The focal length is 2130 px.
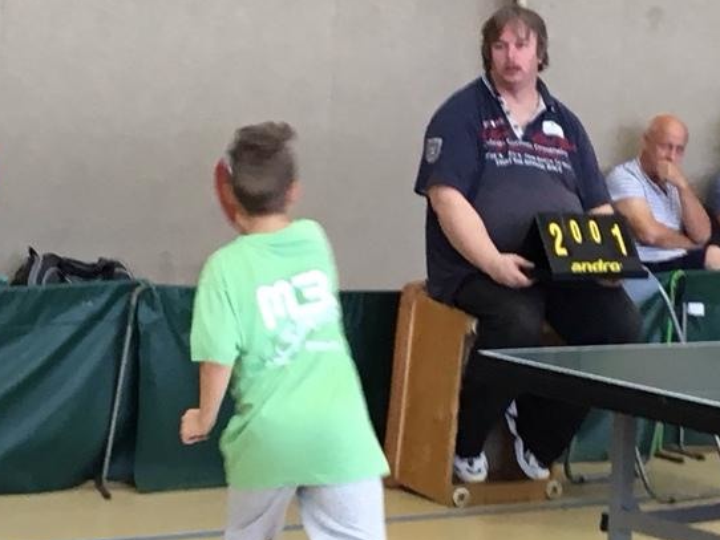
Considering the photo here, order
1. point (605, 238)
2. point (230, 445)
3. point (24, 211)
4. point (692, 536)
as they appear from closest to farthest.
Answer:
point (230, 445), point (692, 536), point (605, 238), point (24, 211)

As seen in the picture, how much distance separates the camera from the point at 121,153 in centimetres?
978

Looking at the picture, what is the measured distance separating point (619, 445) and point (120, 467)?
267 centimetres

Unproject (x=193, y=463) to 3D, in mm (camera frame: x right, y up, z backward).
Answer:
(-644, -749, -8232)

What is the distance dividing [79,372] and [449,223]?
4.94 feet

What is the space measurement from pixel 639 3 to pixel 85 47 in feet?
10.1

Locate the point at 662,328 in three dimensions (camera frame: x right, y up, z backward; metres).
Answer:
(1.29, -0.25, -9.13)

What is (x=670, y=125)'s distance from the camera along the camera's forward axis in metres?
10.4

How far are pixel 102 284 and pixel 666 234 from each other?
314 cm

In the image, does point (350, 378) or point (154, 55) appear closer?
point (350, 378)

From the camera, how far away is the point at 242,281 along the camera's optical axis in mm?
4908

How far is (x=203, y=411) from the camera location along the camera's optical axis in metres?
4.79

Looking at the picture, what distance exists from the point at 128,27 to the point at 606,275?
9.68ft

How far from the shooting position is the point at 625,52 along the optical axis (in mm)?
11066

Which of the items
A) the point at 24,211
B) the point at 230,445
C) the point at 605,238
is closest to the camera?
the point at 230,445

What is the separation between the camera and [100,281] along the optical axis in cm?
819

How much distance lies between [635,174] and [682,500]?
2382mm

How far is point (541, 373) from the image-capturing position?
5.85m

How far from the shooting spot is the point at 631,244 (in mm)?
7987

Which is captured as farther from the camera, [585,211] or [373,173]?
[373,173]

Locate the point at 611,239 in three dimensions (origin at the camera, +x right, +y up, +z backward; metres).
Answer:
(0.93, 0.11, -7.91)

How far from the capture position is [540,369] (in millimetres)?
5872

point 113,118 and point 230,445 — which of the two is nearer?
point 230,445
